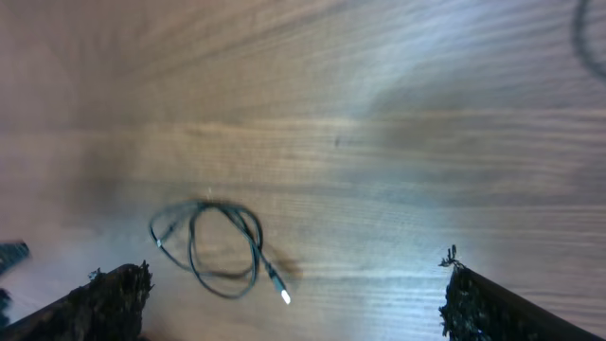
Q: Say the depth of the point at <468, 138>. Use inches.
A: 10.3 in
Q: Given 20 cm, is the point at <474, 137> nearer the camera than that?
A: no
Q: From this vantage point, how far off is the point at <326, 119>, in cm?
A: 30.4 cm
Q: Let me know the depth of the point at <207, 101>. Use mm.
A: 350 mm
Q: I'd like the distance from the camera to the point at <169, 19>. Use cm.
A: 34.0 cm
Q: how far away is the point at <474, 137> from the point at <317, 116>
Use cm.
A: 14.1 cm
